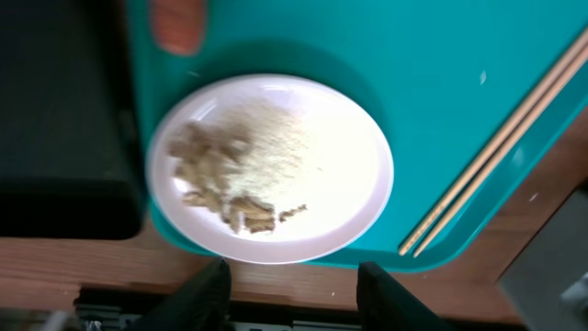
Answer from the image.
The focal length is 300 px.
> To back off from the teal tray at (437, 62), should the gripper slide right or left?
left
> In the camera image, which side of the plate at (350, 192) is the gripper on: left or right?
left
> To place the plate at (350, 192) at the teal tray at (437, 62), would a person move it down or up in the picture?
up
